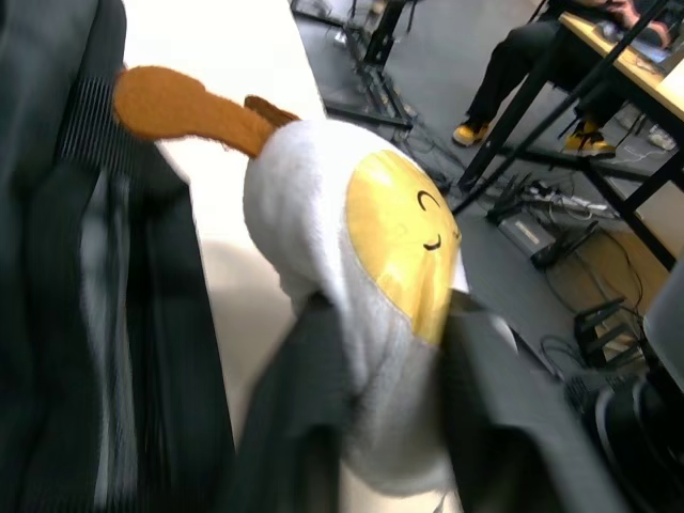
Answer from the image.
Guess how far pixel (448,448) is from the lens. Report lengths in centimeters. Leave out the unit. 7.5
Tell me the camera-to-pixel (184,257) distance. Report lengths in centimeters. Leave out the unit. 14.0
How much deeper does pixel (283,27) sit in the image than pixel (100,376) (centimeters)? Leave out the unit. 23.7
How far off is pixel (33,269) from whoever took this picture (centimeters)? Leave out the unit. 9.2
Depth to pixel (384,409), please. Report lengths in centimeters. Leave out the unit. 7.5
